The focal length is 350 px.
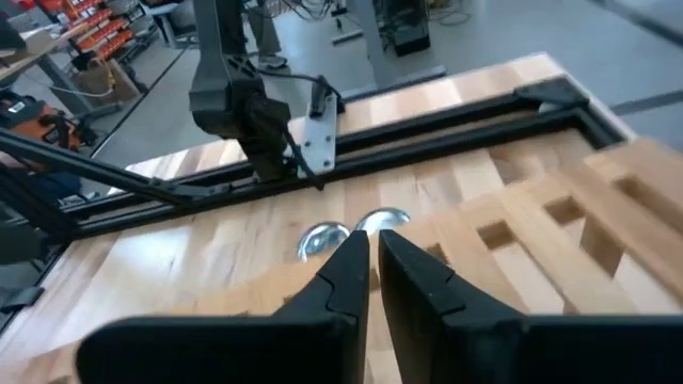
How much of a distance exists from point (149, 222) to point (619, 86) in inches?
72.87

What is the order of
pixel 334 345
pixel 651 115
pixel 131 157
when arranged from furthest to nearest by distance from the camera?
pixel 131 157
pixel 651 115
pixel 334 345

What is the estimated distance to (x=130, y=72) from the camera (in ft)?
10.551

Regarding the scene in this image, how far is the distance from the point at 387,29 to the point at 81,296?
7.469ft

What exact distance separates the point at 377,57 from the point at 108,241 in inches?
67.58

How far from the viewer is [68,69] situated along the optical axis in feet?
9.923

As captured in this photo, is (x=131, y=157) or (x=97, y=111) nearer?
(x=131, y=157)

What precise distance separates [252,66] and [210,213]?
0.207 metres

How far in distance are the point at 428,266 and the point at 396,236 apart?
0.021 meters

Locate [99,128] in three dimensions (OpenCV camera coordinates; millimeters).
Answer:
(-2014, -517, 2871)

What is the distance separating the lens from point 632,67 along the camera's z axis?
5.069 feet

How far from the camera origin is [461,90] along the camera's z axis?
0.507 m

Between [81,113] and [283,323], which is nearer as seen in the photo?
[283,323]

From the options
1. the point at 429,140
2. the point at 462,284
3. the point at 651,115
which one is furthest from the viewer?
the point at 651,115

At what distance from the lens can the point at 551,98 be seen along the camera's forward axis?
15.59 inches

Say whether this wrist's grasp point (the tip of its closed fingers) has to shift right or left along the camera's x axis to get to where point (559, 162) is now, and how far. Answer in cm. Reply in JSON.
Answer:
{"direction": "right", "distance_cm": 21.9}

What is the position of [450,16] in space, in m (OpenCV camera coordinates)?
(0.816, -1.278, 2.527)

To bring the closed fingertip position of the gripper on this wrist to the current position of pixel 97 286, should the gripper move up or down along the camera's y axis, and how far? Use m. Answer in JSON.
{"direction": "down", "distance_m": 0.106}

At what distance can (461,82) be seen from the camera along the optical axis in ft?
1.710

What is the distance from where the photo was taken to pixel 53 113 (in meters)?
2.515

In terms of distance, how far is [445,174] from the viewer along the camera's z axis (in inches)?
15.56

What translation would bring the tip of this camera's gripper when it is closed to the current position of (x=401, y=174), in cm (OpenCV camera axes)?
(6.4, -3.8, 30.8)

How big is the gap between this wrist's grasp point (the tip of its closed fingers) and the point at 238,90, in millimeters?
318

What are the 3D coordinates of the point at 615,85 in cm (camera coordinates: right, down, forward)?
(120.3, -45.6, 149.5)

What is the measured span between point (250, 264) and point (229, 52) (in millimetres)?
234

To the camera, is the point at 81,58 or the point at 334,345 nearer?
the point at 334,345

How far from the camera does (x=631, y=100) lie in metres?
1.405
